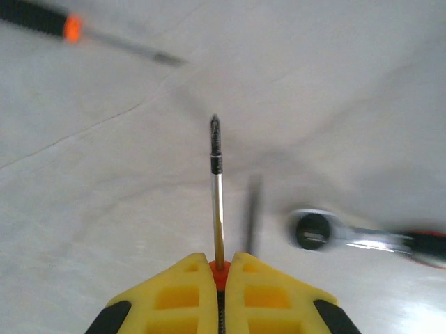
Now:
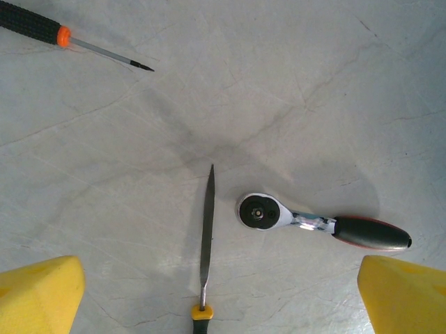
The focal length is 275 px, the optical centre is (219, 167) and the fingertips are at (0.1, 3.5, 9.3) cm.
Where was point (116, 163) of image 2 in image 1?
[144, 176]
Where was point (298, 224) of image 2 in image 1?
[362, 243]
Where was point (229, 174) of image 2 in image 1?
[276, 185]
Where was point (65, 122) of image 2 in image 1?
[84, 130]
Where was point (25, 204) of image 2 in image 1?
[48, 223]
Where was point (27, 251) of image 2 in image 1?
[55, 270]
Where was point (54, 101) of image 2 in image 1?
[69, 107]
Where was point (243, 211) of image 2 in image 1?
[294, 230]
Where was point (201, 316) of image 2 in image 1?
out of view
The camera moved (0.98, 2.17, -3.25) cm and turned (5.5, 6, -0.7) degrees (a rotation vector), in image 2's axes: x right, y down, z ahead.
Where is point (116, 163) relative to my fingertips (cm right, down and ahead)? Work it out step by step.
In image 1: (144, 176)
Lens distortion: small
Without the rotation = (144, 176) rotated by (-5.5, -6, 0.7) degrees = (111, 202)
Parallax in y = 202 − 163 = 39 px
Pixels from centre = 202 − 167 = 35 px
Depth = (focal length × move down − pixels from centre × move ahead) ÷ parallax = (275 × 2.17 − 35 × (-3.25)) ÷ 39 = (596.75 − (-113.75)) ÷ 39 = 710.5 ÷ 39 = 18.2 cm
Right of the camera = (x − centre x) × depth ÷ focal length = (116 − 219) × 18.2 ÷ 275 = -6.8 cm
Down from the camera = (y − centre y) × depth ÷ focal length = (163 − 167) × 18.2 ÷ 275 = -0.3 cm
From the fingertips = (right, down, depth) − fingertips = (-6.8, -0.3, 18.2) − (0.1, 3.5, 9.3) = (-6.9, -3.8, 8.9) cm
Between the fingers? no
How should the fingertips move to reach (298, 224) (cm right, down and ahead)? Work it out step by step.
In image 1: (362, 243)
Lens distortion: small
Without the rotation = (362, 243) rotated by (-5.5, -6, 0.7) degrees = (330, 269)
Parallax in y = 269 − 224 = 45 px
Pixels from centre = 269 − 167 = 102 px
Depth = (focal length × move down − pixels from centre × move ahead) ÷ parallax = (275 × 2.17 − 102 × (-3.25)) ÷ 45 = (596.75 − (-331.5)) ÷ 45 = 928.25 ÷ 45 = 20.6 cm
Right of the camera = (x − centre x) × depth ÷ focal length = (298 − 219) × 20.6 ÷ 275 = 5.9 cm
Down from the camera = (y − centre y) × depth ÷ focal length = (224 − 167) × 20.6 ÷ 275 = 4.3 cm
From the fingertips = (right, down, depth) − fingertips = (5.9, 4.3, 20.6) − (0.1, 3.5, 9.3) = (5.8, 0.8, 11.3) cm
Between the fingers? no
